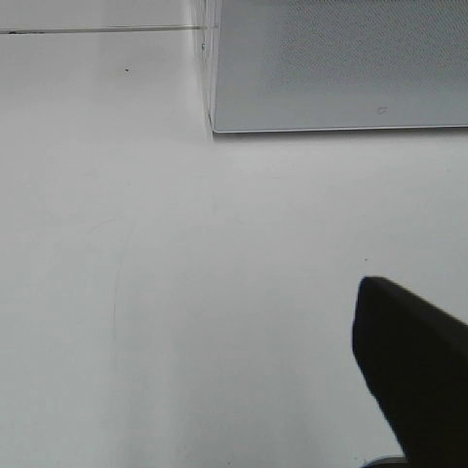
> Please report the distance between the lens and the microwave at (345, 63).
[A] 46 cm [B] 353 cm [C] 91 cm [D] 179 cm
[A] 46 cm
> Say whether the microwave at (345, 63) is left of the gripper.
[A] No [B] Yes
[A] No
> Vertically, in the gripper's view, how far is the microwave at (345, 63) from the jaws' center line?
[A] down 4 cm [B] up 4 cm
[B] up 4 cm
